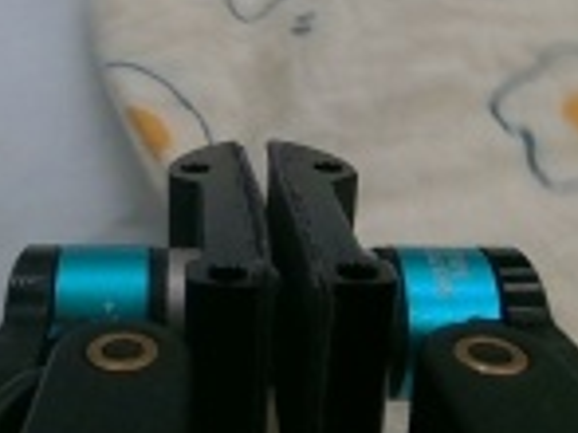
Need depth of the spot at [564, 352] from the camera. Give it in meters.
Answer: 0.08 meters.
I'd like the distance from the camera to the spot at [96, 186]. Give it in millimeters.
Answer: 121 millimeters.
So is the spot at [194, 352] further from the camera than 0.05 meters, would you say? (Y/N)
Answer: Y.
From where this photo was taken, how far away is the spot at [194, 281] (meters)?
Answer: 0.07 meters.
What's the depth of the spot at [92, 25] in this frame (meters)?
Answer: 0.13 meters.
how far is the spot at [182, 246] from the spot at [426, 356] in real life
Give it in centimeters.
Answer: 3 centimeters.
